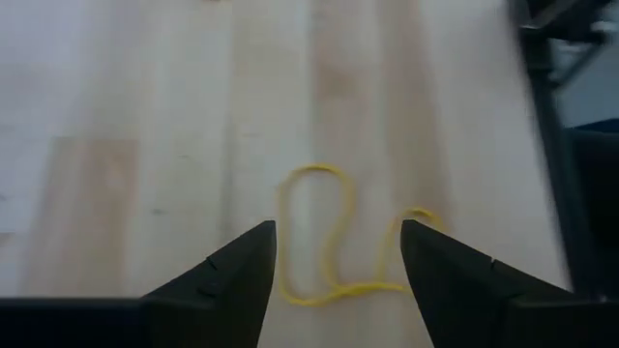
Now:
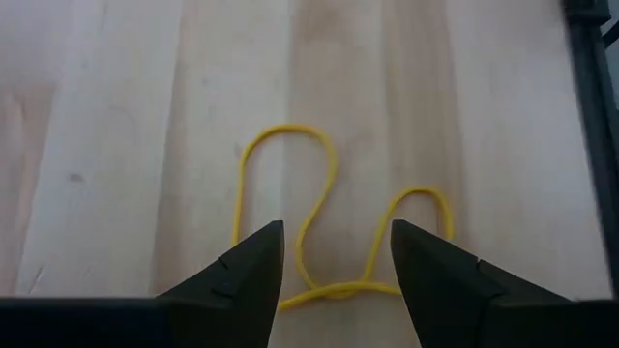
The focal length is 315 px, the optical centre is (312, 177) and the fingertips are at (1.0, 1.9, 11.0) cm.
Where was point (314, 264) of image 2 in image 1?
[338, 271]
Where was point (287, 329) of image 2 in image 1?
[319, 320]
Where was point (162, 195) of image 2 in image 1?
[221, 223]
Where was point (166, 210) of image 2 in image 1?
[224, 234]
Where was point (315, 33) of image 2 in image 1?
[331, 92]
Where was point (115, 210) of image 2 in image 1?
[186, 235]
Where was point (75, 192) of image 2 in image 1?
[156, 223]
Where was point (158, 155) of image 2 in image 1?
[215, 192]
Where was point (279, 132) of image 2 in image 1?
[306, 171]
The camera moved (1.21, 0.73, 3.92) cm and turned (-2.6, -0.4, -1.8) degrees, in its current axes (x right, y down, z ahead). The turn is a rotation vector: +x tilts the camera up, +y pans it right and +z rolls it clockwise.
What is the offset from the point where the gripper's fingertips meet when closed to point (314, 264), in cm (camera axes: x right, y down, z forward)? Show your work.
Match in image 1: (338, 271)
Lens distortion: small
Without the rotation = (338, 271) rotated by (2.6, 0.4, 1.8) degrees = (337, 256)
Parallax in x = 337 - 314 = 23 px
Pixels from centre = 337 - 312 = 25 px
Depth = (focal length * move right - pixels from centre * move ahead) / parallax = (315 * 1.21 - 25 * 3.92) / 23 = (381.15 - 98) / 23 = 283.15 / 23 = 12.3 cm
Right of the camera = (x - centre x) * depth / focal length = (314 - 312) * 12.3 / 315 = 0.1 cm
Down from the camera = (y - centre y) * depth / focal length = (264 - 177) * 12.3 / 315 = 3.4 cm
Offset = (right, down, depth) - fingertips = (0.1, 3.4, 12.3) - (1.0, 1.9, 11.0) = (-0.9, 1.5, 1.3) cm
If I closed now, would that point be between the fingertips? no
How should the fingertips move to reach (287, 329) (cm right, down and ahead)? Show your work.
Match in image 1: (319, 320)
Lens distortion: small
Without the rotation = (319, 320) rotated by (2.6, 0.4, 1.8) degrees = (317, 303)
Parallax in x = 317 - 287 = 30 px
Pixels from centre = 317 - 312 = 5 px
Depth = (focal length * move right - pixels from centre * move ahead) / parallax = (315 * 1.21 - 5 * 3.92) / 30 = (381.15 - 19.6) / 30 = 361.55 / 30 = 12.1 cm
Right of the camera = (x - centre x) * depth / focal length = (287 - 312) * 12.1 / 315 = -1.0 cm
Down from the camera = (y - centre y) * depth / focal length = (329 - 177) * 12.1 / 315 = 5.8 cm
Offset = (right, down, depth) - fingertips = (-1.0, 5.8, 12.1) - (1.0, 1.9, 11.0) = (-2.0, 3.9, 1.1) cm
If I closed now, would that point be between the fingertips? no
